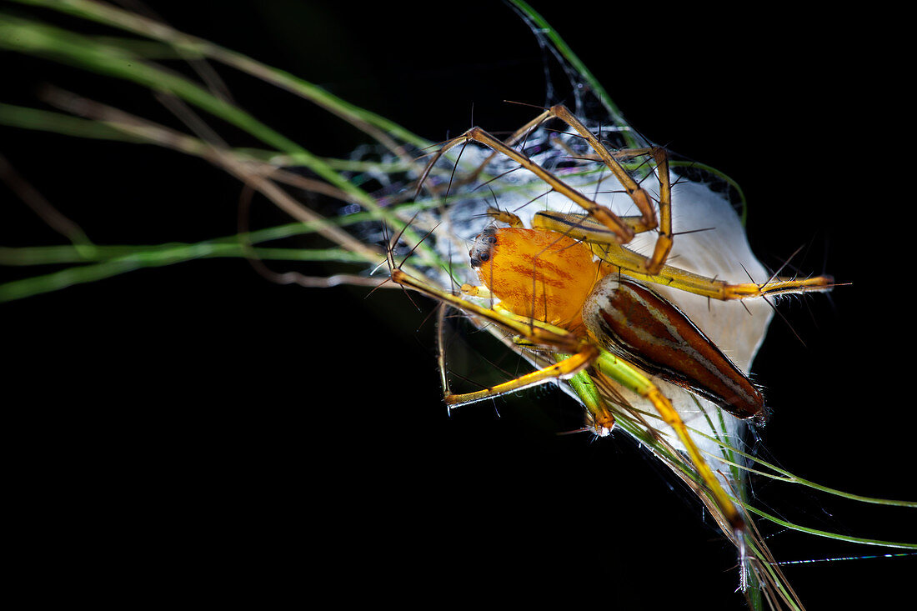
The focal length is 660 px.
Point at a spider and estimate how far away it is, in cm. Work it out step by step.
Location: (602, 300)
Edge pixels: (437, 153), (741, 517)
Size in pixels = √((741 - 437)² + (517 - 153)²) = 474 px
Physical size ≈ 1.5 cm
Depth = focal length × physical size / size in pixels = 660 × 1.5 / 474 = 2.1 cm
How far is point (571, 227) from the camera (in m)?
0.021
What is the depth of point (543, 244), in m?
0.022
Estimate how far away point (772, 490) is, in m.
0.025
